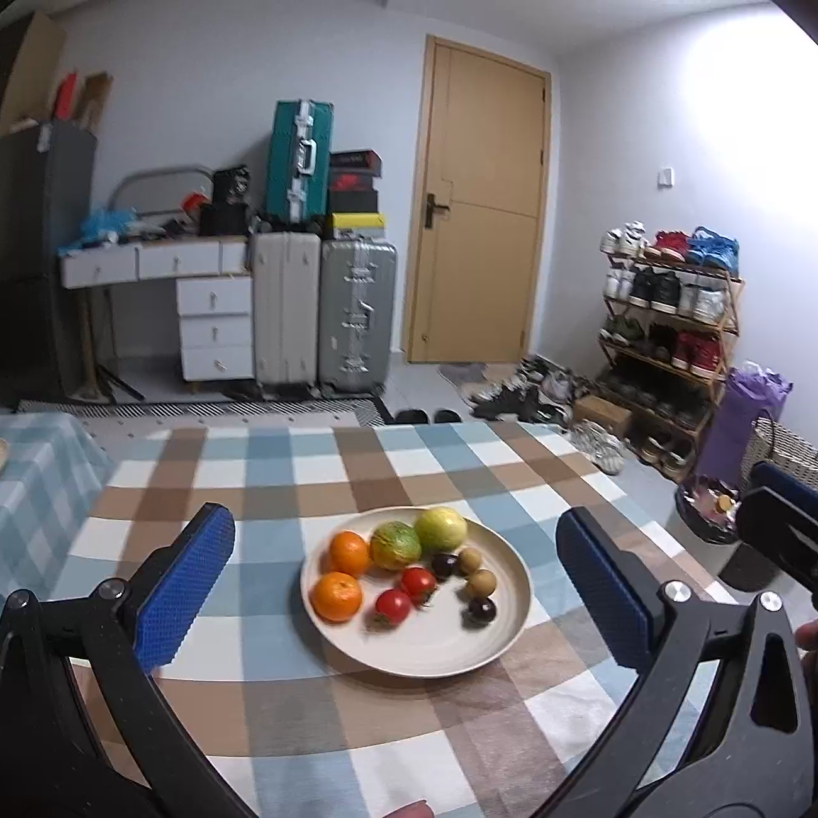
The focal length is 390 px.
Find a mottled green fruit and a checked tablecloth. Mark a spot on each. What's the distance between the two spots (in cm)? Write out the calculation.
Mottled green fruit: pixel (396, 545), depth: about 31.9 cm
Checked tablecloth: pixel (292, 466), depth: about 49.7 cm
Offset in the image plane: about 14.1 cm
Depth offset = 49.7 - 31.9 = 17.8 cm
Distance = sqrt(offset in the image plane^2 + depth offset^2) = sqrt(14.1^2 + 17.8^2) = 22.7 cm
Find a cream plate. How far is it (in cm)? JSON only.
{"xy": [506, 636], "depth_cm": 25.9}
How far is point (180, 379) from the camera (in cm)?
183.2
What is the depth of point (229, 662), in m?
0.225
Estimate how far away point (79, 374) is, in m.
1.564
